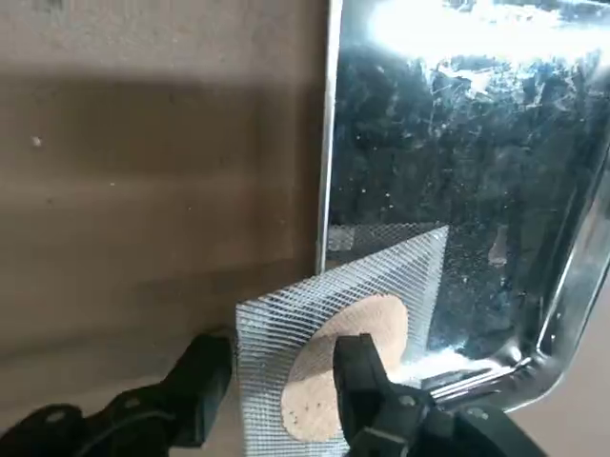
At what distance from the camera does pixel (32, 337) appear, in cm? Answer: 13.9 centimetres
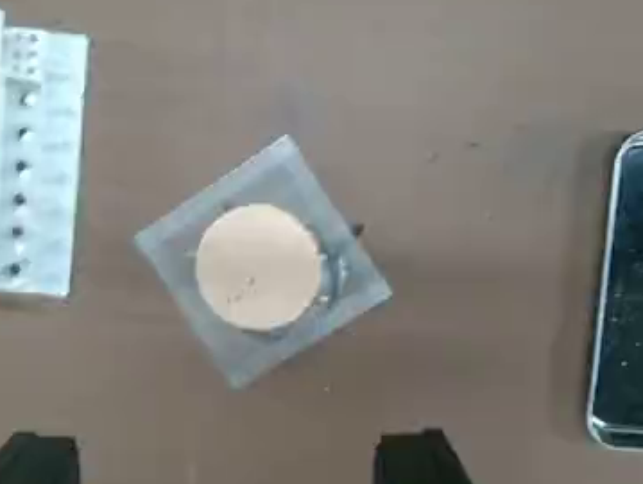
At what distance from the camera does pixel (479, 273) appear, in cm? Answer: 58.6 centimetres
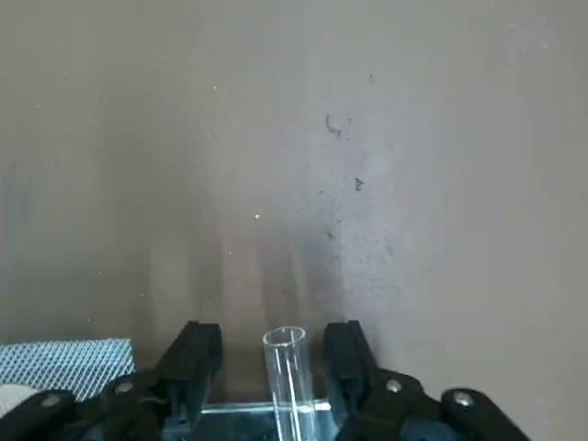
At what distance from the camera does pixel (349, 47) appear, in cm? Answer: 19.9 centimetres
